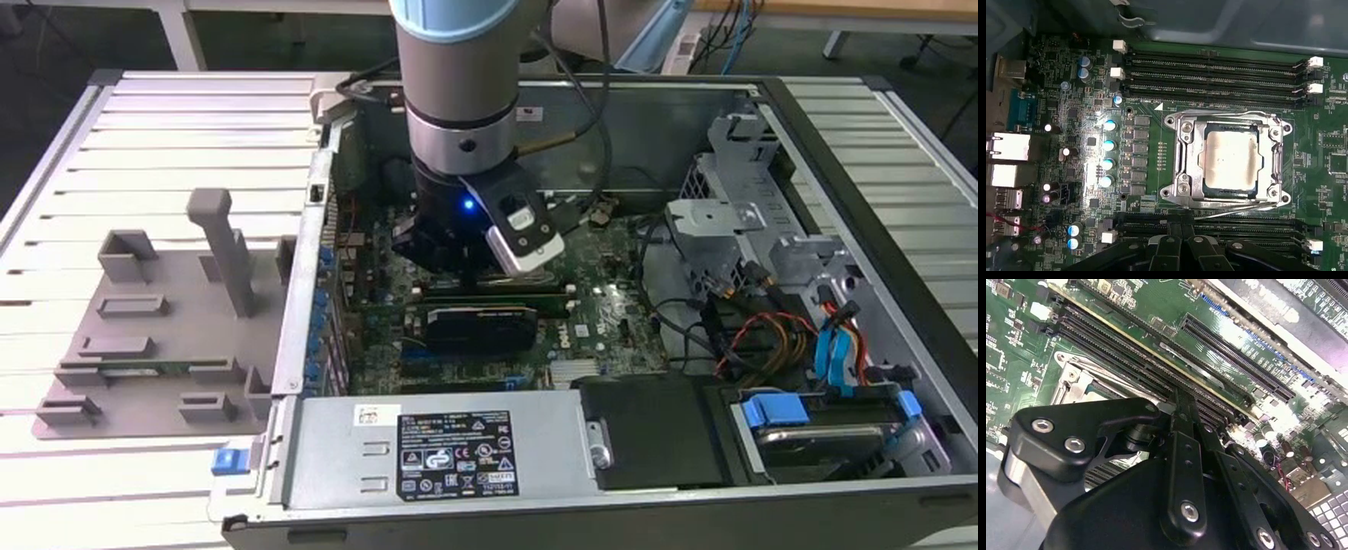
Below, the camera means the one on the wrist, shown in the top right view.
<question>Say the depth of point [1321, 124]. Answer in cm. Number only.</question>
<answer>18.4</answer>
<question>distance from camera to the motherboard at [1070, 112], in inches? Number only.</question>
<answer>6.8</answer>
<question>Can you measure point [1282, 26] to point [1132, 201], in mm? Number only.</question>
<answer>167</answer>
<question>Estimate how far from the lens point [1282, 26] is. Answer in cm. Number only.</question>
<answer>15.4</answer>
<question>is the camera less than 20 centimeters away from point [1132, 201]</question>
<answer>Yes.</answer>
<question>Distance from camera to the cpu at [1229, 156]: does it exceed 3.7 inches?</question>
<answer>Yes.</answer>
